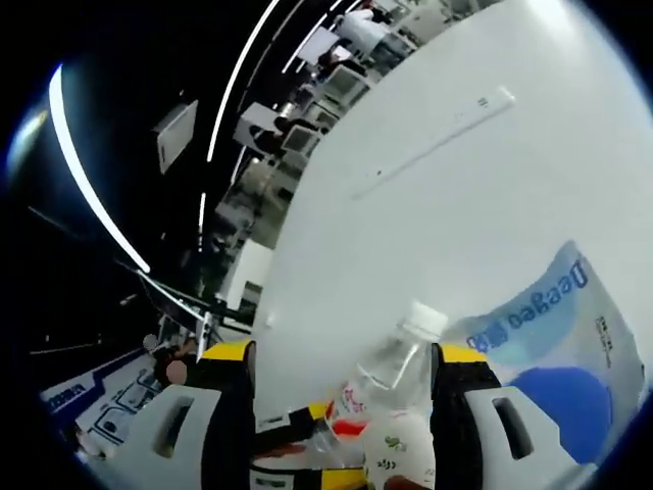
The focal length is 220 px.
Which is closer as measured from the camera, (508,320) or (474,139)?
(508,320)

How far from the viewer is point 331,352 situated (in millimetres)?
252

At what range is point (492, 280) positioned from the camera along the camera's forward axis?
5.13 inches

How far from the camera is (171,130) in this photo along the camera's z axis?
6.364 ft

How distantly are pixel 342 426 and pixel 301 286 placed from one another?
0.311 m

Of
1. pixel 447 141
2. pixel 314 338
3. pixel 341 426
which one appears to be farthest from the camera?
pixel 314 338

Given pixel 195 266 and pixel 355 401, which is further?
pixel 195 266

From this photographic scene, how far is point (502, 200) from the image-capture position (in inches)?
5.59

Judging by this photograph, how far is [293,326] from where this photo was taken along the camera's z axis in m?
0.373

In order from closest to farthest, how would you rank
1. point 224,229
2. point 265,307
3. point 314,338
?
point 314,338
point 265,307
point 224,229

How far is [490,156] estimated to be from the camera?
164 mm

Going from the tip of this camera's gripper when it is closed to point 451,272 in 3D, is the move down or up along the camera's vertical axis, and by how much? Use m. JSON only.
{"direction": "up", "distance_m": 0.036}

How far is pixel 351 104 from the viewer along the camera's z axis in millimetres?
2158

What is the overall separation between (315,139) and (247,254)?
1.810 meters

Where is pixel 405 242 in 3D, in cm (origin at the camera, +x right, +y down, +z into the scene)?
(7.1, -0.7, 22.8)

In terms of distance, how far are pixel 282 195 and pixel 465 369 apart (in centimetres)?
506.1

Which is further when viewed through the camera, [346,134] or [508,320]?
[346,134]

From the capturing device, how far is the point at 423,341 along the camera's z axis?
0.129 m

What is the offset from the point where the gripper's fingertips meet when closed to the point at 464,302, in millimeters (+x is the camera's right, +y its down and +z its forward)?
(84, -14, 15)

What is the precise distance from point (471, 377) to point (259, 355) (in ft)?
1.713

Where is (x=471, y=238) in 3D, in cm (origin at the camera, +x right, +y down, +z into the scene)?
(11.2, -0.9, 15.9)

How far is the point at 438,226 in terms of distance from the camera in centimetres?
19.7

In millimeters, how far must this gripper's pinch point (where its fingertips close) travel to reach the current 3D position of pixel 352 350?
112

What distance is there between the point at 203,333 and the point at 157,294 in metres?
0.206

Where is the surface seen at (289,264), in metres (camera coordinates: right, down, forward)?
(-0.128, 0.040, 0.535)

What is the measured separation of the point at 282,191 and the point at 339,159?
452.2 centimetres

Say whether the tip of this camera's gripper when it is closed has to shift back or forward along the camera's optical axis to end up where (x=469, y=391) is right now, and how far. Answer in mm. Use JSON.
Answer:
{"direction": "back", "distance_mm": 73}
